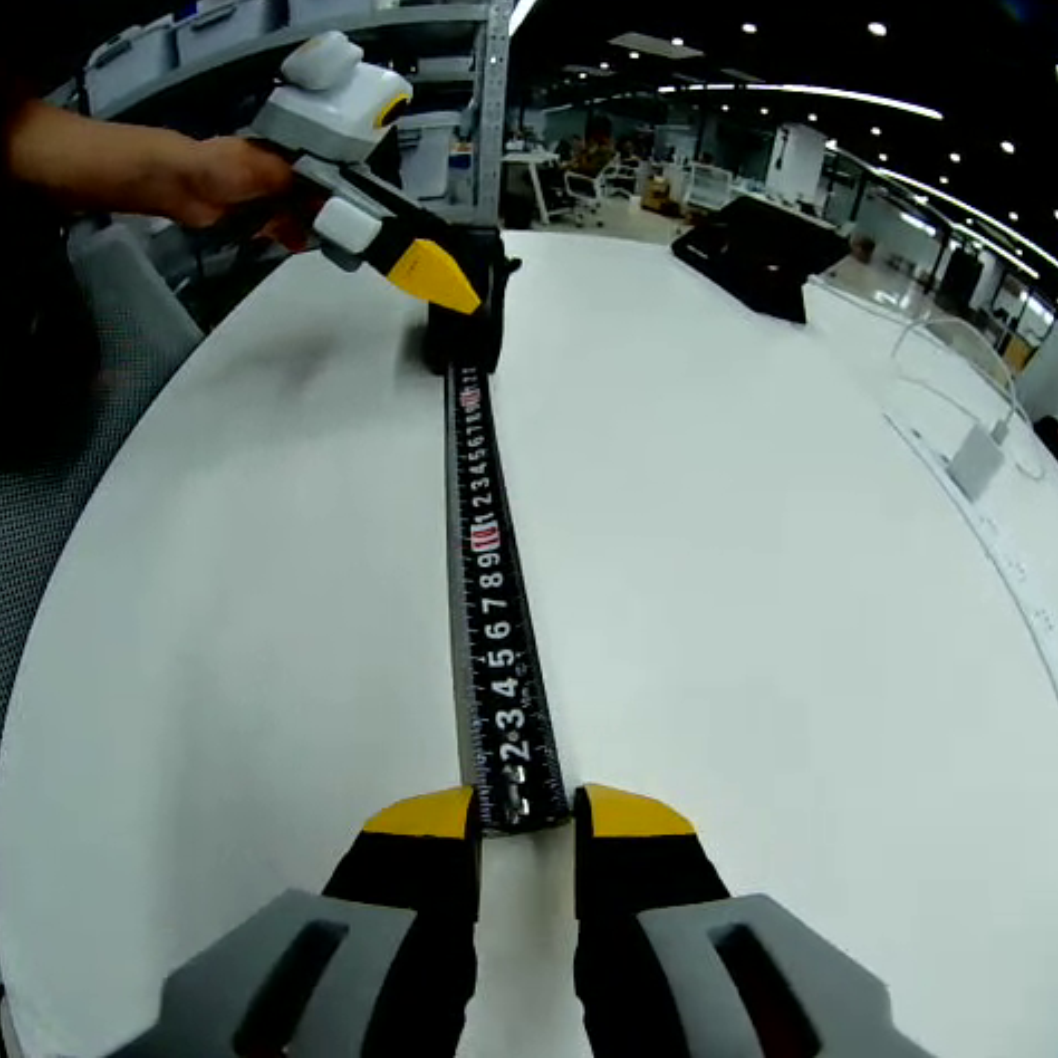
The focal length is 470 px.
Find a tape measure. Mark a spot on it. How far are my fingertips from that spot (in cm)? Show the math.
Where the fingertips would meet: pixel (544, 769), depth ~ 12.5 cm
Tape measure: pixel (521, 795), depth ~ 11.0 cm
Forward = object depth - fingertip depth = 11.0 - 12.5 = -1.5 cm
Right of the fingertips ~ -0.6 cm
Down from the fingertips ~ 0.0 cm
Distance = sqrt(forward**2 + right**2 + down**2) = sqrt((-1.5)**2 + (-0.6)**2 + 0.0**2) = 1.6 cm
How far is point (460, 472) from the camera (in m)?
0.200
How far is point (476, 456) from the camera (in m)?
0.205
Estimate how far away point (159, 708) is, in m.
0.127
